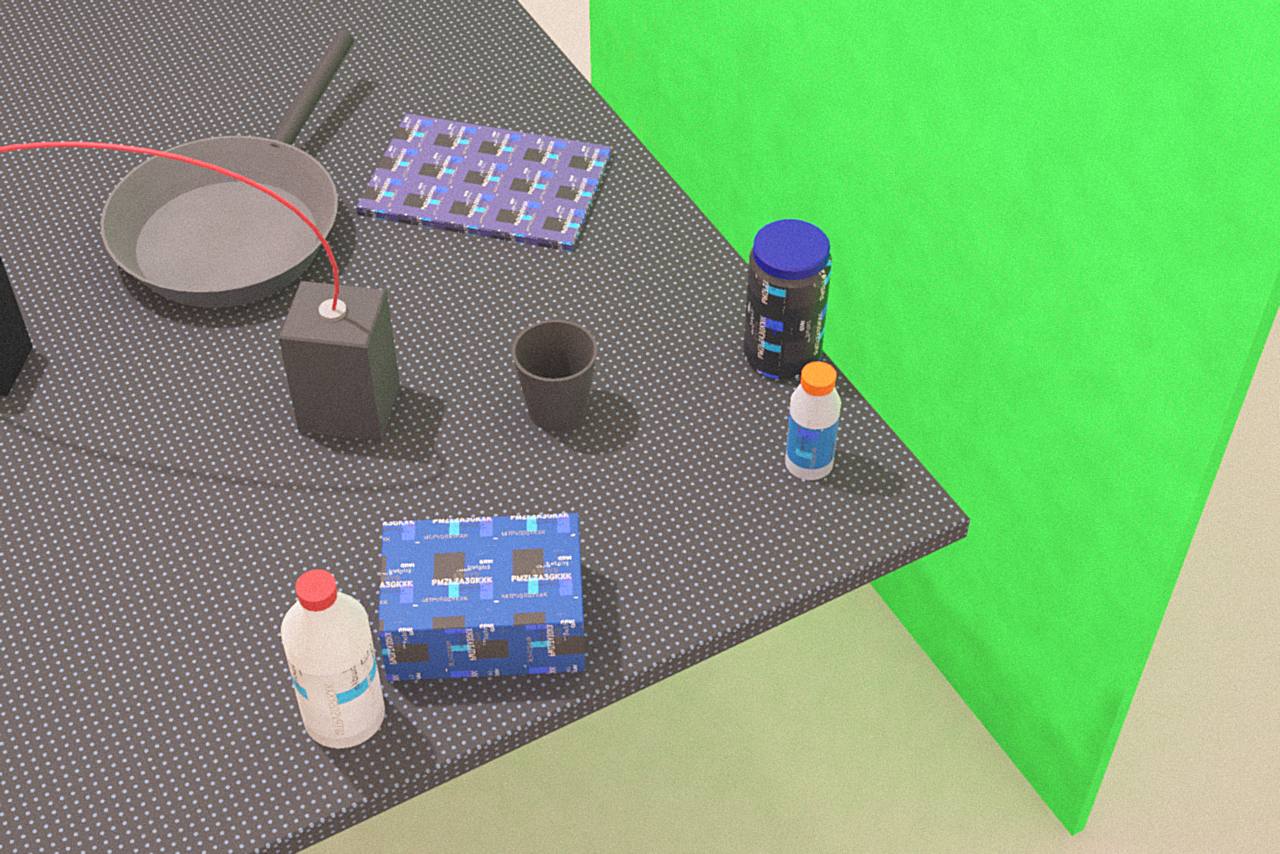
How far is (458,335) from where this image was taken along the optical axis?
179.0 centimetres

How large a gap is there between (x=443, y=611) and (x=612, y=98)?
58.56 inches

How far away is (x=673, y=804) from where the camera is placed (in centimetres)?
237.9

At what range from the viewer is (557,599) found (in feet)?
4.875

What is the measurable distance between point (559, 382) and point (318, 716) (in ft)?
1.254

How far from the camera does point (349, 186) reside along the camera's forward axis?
1.939 meters

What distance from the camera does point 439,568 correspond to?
150.7 cm

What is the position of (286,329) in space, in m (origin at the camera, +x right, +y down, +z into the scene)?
(-0.317, -0.087, 1.613)

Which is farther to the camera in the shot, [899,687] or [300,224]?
[899,687]

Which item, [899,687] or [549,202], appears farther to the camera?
[899,687]

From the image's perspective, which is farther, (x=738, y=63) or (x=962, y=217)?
(x=738, y=63)

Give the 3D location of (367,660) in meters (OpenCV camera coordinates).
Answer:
(-0.214, 0.184, 1.418)

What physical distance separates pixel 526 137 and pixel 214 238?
35.5 centimetres

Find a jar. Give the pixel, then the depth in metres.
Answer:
(786, 298), 1.662 metres

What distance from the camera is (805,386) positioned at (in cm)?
159.1

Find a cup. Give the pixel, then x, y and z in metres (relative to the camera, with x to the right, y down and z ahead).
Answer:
(555, 360), at (-0.080, -0.063, 1.715)

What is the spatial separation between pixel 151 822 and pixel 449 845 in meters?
0.949

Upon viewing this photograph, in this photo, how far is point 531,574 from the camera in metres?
1.503

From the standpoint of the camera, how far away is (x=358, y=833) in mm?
2350
